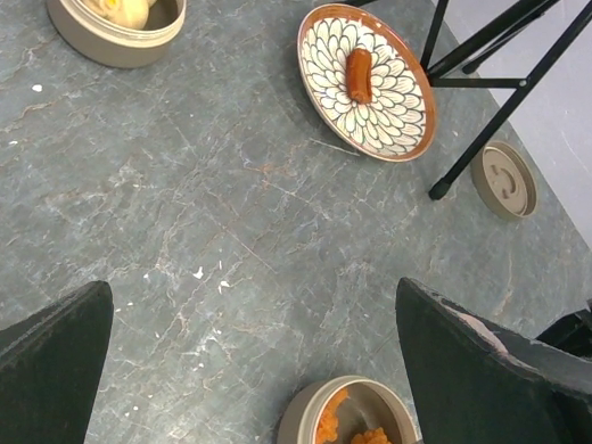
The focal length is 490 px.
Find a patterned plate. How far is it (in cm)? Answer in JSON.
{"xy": [386, 128], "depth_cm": 59.5}
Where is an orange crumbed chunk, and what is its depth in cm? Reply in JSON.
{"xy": [329, 416], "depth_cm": 39.5}
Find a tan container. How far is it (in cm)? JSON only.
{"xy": [124, 48], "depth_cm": 41.5}
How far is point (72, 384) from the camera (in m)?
0.12
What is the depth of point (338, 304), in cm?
48.5
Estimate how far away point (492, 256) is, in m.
0.64
